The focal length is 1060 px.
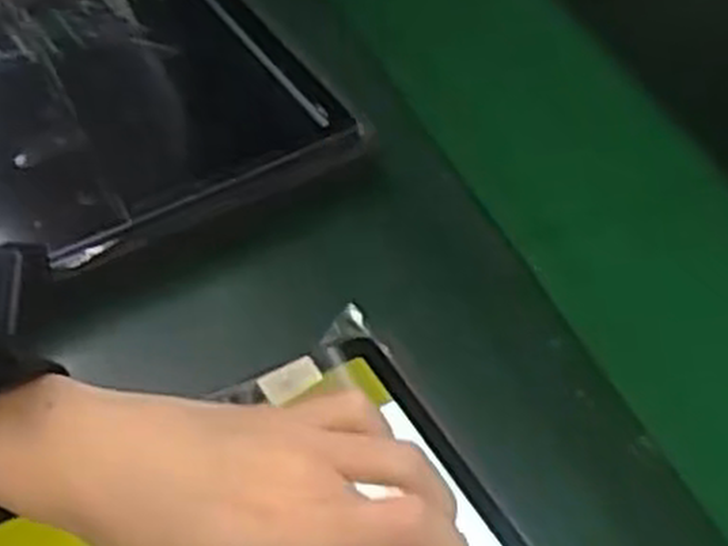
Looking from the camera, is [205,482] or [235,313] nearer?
[205,482]

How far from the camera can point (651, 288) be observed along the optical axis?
1.673 ft

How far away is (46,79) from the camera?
53.1 centimetres

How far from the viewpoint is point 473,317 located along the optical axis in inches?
19.26

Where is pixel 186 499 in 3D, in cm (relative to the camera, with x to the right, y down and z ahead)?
(-5.3, 6.8, 31.3)

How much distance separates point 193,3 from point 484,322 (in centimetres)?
23.7

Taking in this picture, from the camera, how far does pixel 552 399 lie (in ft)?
1.513

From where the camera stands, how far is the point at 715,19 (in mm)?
742

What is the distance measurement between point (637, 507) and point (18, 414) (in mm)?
247

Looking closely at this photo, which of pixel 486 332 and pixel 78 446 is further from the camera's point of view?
pixel 486 332

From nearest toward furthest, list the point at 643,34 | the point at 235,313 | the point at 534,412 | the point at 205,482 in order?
the point at 205,482 → the point at 534,412 → the point at 235,313 → the point at 643,34

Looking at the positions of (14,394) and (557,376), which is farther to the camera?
(557,376)

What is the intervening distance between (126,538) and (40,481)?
0.033 metres

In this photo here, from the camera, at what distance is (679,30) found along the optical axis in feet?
2.480

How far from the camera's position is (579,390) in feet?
1.546

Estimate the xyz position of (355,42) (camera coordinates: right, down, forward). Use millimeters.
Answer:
(-5, -126, 585)

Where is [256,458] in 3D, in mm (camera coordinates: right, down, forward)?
(-33, 57, 322)

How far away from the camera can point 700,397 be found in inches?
18.88

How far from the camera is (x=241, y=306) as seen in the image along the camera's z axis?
49.9 centimetres

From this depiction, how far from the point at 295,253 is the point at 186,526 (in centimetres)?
21.6

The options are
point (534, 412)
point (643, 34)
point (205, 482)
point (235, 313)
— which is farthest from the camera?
point (643, 34)

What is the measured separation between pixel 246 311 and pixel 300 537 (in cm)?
20.6

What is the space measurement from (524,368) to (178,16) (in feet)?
0.870
